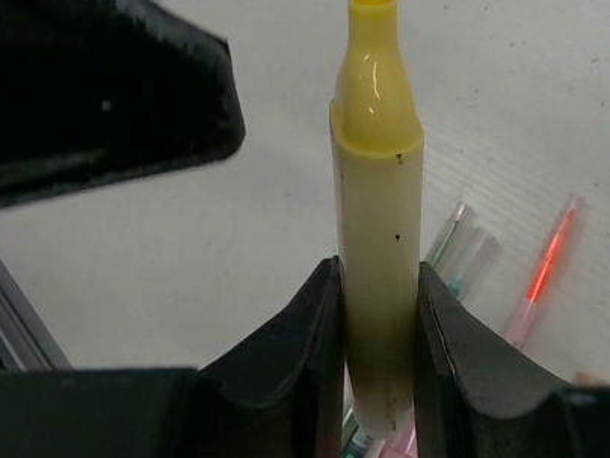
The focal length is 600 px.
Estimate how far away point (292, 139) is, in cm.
34.9
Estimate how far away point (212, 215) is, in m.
0.354
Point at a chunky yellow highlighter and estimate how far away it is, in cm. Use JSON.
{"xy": [376, 127], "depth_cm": 8.8}
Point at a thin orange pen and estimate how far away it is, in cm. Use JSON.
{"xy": [527, 309], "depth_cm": 26.1}
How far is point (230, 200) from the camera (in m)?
0.352
